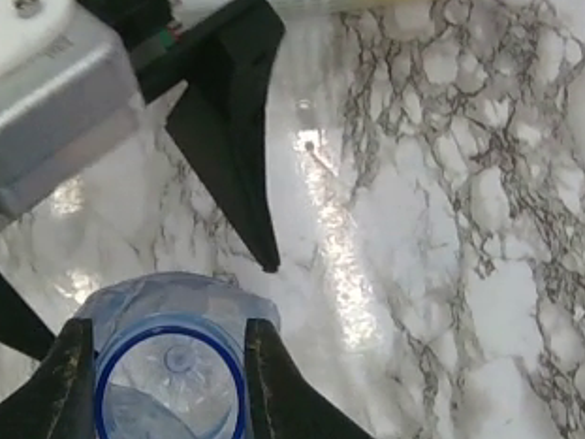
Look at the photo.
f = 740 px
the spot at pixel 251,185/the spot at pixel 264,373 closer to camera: the spot at pixel 264,373
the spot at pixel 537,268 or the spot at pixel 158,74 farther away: the spot at pixel 537,268
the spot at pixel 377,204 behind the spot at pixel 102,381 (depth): 352 mm
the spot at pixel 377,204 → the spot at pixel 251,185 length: 202 mm
